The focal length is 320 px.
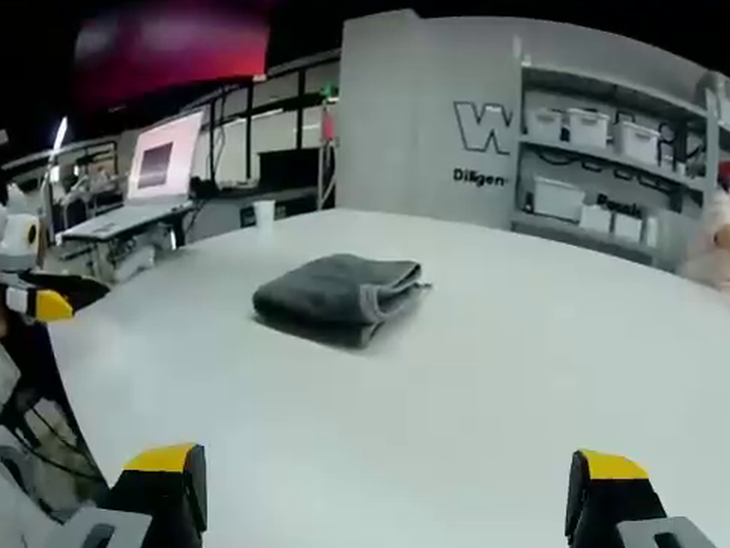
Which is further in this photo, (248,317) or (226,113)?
(226,113)

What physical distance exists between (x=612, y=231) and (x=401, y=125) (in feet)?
6.604

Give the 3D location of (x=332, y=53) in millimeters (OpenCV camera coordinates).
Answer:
(-394, -2572, 3027)

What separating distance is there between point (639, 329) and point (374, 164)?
2.807 metres

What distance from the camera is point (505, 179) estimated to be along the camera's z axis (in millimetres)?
2475

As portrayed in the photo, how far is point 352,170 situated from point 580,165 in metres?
2.098

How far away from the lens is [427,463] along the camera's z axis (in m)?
0.195

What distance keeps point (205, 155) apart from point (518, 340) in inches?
228.77

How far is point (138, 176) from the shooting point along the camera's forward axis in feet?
2.389

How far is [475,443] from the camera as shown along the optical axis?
0.687 ft

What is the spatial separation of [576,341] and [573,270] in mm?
396

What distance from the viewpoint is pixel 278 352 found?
1.088ft

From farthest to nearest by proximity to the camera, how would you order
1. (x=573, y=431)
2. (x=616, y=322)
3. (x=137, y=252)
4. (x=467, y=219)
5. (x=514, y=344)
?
(x=467, y=219)
(x=137, y=252)
(x=616, y=322)
(x=514, y=344)
(x=573, y=431)

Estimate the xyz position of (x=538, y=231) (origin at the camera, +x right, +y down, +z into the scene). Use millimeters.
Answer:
(1387, -369, 2285)

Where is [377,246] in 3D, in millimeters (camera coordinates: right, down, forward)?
(31, -65, 767)

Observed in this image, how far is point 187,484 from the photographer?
0.071m

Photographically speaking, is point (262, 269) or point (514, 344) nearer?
point (514, 344)

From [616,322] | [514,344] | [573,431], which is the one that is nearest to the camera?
[573,431]

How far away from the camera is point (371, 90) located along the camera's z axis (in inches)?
106.57

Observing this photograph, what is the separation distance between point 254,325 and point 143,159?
0.730 meters

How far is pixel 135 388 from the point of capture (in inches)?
9.90

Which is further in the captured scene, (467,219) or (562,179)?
(467,219)

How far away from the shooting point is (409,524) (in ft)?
0.482
